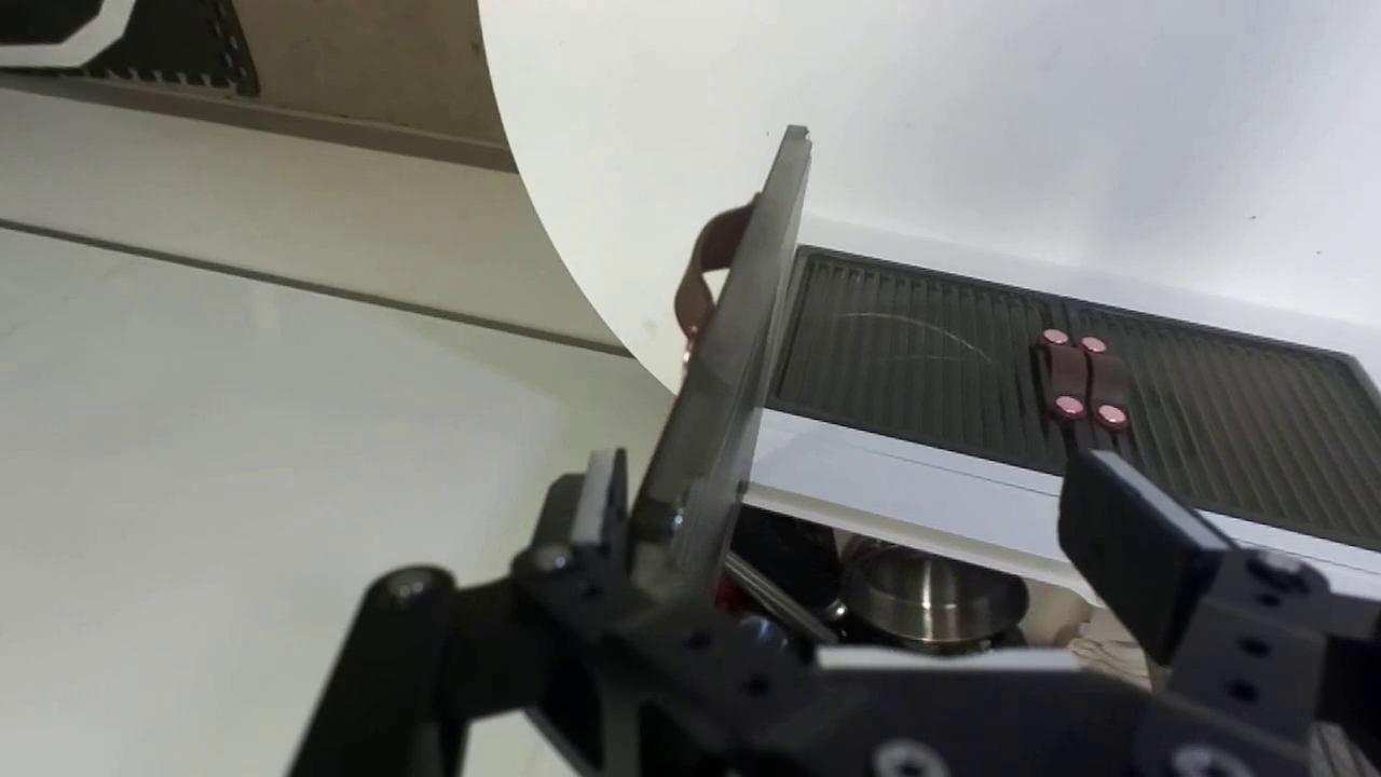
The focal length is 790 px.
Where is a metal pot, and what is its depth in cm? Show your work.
Pixel: (934, 595)
Opposite edges: (841, 581), (1017, 627)
Size in pixels = sqrt((1017 - 841)**2 + (627 - 581)**2) = 182 px
Real size ~ 10.3 cm
Distance = focal length * real size / size in pixels = 790 * 10.3 / 182 = 44.7 cm
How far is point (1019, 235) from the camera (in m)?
0.620
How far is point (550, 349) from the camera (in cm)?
109.1
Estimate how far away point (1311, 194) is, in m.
0.548
